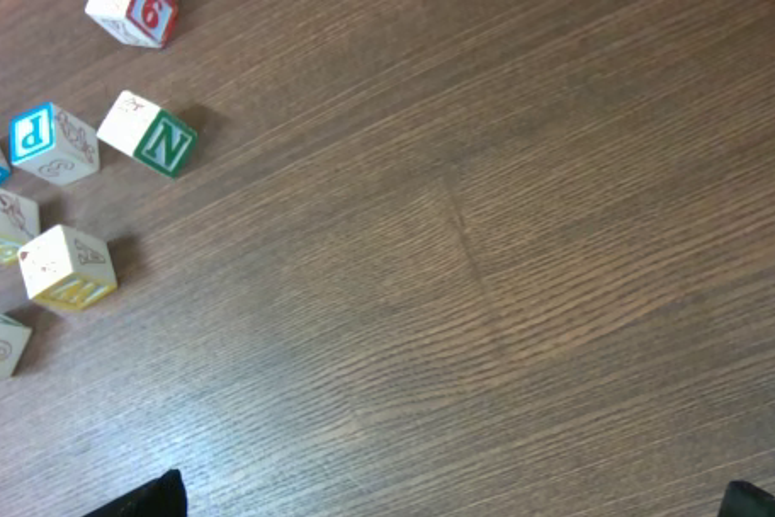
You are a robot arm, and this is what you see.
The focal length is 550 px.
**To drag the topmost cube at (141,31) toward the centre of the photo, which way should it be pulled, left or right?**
Right

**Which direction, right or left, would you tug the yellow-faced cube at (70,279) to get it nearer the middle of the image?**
Right

